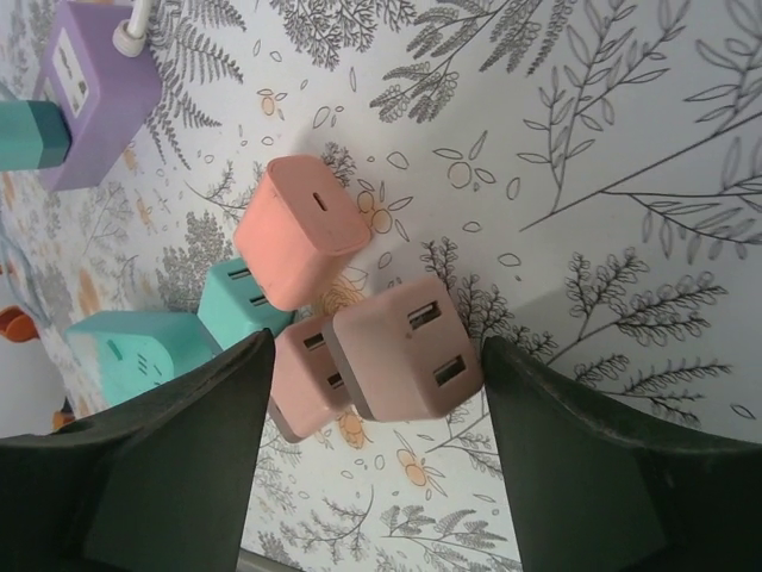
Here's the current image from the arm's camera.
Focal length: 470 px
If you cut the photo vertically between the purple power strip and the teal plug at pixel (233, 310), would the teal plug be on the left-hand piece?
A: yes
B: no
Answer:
B
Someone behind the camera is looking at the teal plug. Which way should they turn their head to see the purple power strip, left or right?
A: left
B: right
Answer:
A
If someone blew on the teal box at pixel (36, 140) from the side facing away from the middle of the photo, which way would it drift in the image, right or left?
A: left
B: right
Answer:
B
